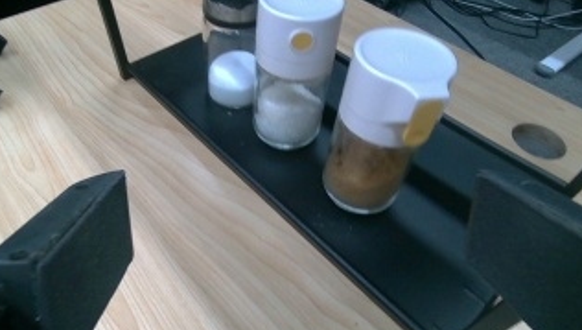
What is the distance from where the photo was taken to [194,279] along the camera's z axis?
28.5 centimetres

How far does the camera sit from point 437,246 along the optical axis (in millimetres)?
305

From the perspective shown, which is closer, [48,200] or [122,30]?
[48,200]

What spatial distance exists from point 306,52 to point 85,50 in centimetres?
31.3

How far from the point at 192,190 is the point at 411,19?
5.539ft

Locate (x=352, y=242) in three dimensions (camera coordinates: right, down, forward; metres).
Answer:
(0.045, 0.057, 0.300)

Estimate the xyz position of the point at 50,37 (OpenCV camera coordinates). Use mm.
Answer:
(-292, -155, 461)

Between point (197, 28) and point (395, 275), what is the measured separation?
14.94 inches

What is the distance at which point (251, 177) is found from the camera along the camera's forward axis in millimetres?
326

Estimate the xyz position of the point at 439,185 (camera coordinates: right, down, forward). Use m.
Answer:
(0.123, 0.017, 0.346)

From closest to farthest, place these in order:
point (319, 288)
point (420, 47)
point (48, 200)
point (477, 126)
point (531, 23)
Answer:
point (420, 47), point (319, 288), point (48, 200), point (477, 126), point (531, 23)

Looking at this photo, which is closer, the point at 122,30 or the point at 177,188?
the point at 177,188

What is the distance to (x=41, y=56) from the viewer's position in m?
0.437

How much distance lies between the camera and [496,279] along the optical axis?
0.089 meters

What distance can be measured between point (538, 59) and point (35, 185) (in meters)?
1.836

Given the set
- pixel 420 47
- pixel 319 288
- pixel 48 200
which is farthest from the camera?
pixel 48 200

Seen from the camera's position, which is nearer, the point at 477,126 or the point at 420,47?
the point at 420,47

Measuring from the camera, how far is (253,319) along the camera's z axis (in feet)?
0.887

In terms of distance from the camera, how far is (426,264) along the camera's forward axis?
0.964 ft

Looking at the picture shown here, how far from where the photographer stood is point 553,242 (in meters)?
0.074

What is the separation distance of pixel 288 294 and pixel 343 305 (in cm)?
3.9

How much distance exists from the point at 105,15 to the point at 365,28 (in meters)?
0.319

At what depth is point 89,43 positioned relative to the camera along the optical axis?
0.459 m
